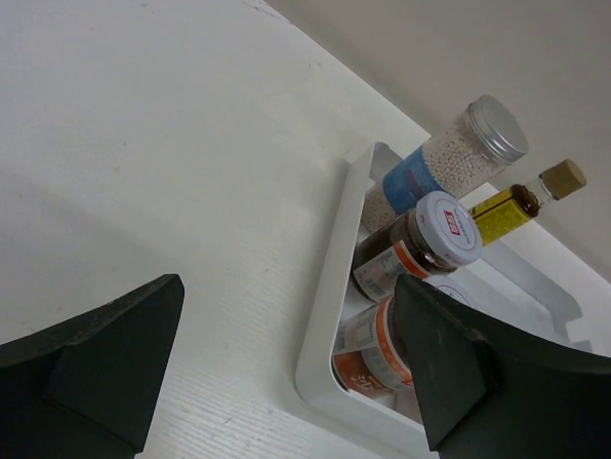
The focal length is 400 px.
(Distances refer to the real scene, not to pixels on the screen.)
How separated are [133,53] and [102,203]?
160 millimetres

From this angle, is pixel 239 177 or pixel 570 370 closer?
pixel 570 370

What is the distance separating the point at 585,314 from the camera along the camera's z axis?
59.4 cm

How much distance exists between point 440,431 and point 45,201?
0.813 ft

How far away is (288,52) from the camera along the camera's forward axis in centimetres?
49.3

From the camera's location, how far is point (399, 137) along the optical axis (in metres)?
0.544

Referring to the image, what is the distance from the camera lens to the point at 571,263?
66.5 cm

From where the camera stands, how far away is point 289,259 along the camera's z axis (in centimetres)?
32.6

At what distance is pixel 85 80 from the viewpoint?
0.993 feet

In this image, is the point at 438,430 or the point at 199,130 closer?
the point at 438,430

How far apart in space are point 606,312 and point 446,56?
48.3 cm

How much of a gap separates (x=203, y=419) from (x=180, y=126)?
226 millimetres

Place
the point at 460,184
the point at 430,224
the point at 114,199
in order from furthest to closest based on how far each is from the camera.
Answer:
the point at 460,184
the point at 430,224
the point at 114,199

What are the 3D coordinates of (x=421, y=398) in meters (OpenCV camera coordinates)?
(0.035, 0.051, 0.119)

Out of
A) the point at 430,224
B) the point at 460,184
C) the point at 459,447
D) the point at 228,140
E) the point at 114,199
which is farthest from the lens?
the point at 228,140

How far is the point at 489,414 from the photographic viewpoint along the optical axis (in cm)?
7.7

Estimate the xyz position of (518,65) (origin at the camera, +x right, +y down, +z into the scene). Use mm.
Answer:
(282, -218, 535)

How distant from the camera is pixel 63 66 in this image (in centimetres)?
29.8

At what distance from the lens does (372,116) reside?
531mm

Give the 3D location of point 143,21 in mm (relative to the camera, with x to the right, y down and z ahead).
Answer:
(-152, -195, 373)

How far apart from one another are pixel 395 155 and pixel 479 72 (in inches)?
9.42
